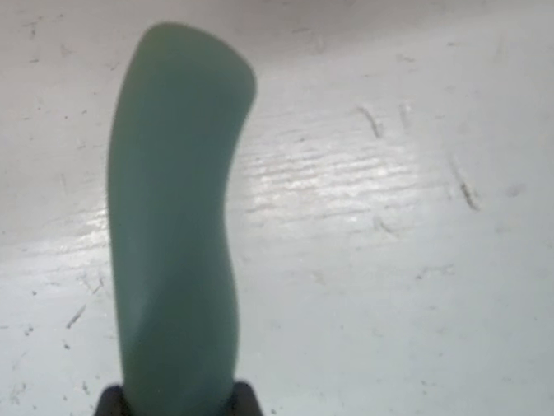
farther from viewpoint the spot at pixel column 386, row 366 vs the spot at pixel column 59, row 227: the spot at pixel column 386, row 366
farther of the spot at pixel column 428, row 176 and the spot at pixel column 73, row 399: the spot at pixel column 73, row 399
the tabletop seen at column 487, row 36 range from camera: 13.9 centimeters
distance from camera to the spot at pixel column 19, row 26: 13.1 centimeters
